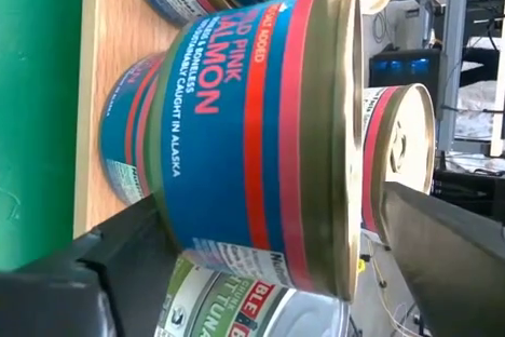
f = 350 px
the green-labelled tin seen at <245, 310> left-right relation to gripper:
Left
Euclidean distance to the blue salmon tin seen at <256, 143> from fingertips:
4.0 cm
